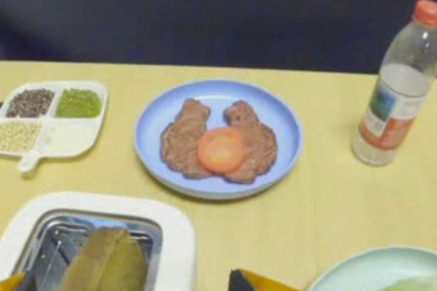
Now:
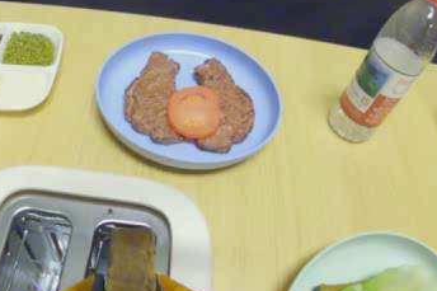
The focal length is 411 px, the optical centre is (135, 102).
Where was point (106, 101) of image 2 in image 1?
[143, 144]
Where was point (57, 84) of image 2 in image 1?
[102, 133]
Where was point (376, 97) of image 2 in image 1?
[388, 120]
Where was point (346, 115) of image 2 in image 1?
[365, 140]
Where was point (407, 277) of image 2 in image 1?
[422, 287]
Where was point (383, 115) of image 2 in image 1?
[399, 137]
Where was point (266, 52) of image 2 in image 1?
[292, 90]
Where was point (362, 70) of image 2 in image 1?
[373, 96]
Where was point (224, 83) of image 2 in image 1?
[250, 121]
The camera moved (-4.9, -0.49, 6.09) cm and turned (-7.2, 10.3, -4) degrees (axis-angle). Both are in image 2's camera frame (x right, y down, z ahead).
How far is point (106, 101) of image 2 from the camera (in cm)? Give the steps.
In image 1: (143, 144)
Lens distortion: too large to triangulate
Estimated depth ≈ 43.7 cm
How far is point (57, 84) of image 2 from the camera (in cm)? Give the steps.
In image 1: (102, 133)
Lens distortion: too large to triangulate
Estimated depth ≈ 47.3 cm
